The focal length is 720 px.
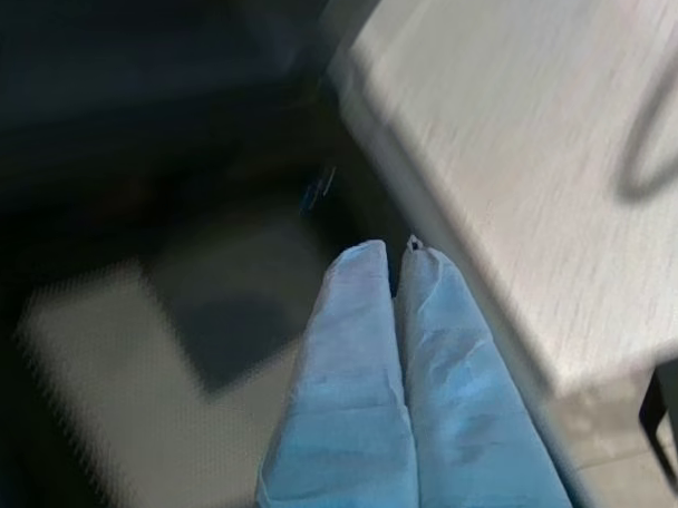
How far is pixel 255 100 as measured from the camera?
36.8cm

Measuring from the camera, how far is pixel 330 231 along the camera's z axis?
0.38m

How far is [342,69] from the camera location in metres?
0.40

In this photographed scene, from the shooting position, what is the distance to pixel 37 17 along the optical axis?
0.33 m

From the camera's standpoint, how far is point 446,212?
38.5 cm
